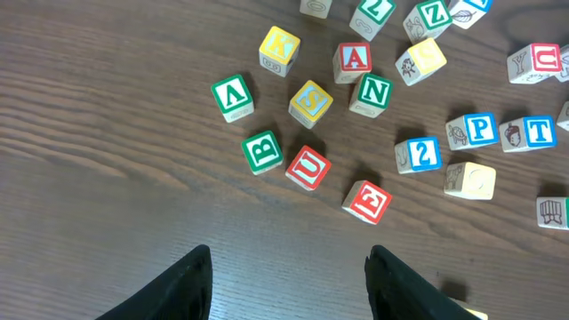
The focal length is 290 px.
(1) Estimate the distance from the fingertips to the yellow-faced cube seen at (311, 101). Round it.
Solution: Around 19 centimetres, I'd say.
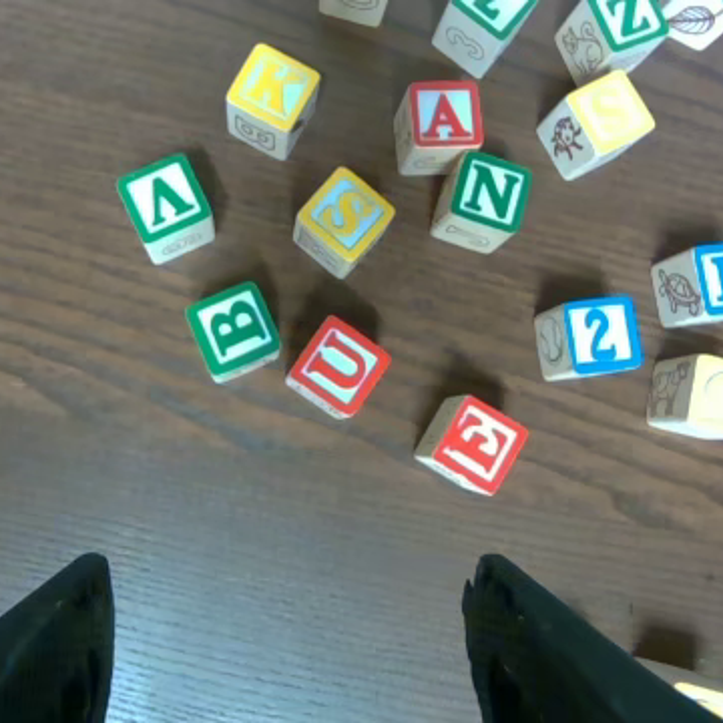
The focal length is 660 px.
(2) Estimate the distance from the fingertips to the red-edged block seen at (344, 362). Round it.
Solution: Around 17 centimetres, I'd say.
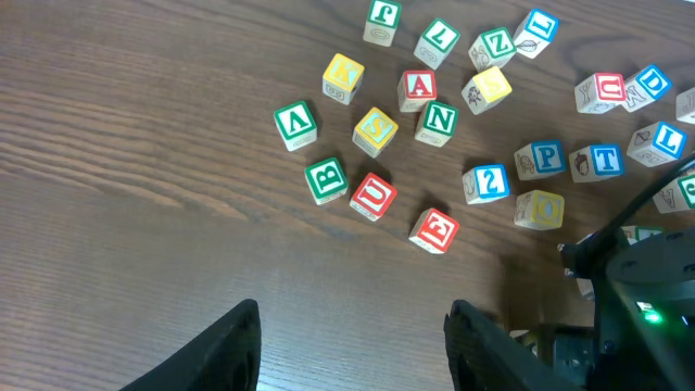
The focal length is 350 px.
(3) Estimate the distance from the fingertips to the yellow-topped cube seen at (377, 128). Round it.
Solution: Around 24 centimetres, I'd say.
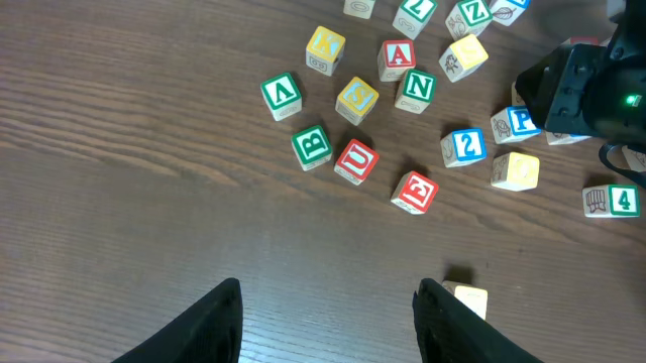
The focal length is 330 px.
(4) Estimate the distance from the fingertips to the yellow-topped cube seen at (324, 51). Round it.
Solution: Around 27 centimetres, I'd say.
